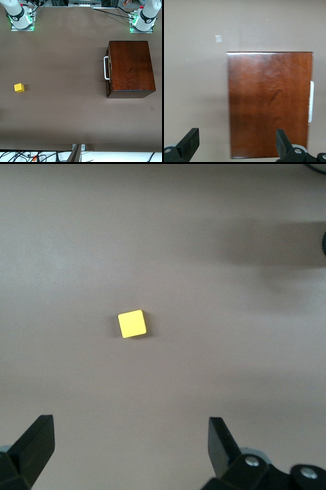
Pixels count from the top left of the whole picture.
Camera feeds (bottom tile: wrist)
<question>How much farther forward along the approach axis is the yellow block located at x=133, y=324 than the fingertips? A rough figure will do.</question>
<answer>Around 38 centimeters.</answer>
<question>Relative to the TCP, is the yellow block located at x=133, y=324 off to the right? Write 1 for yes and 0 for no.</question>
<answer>0</answer>
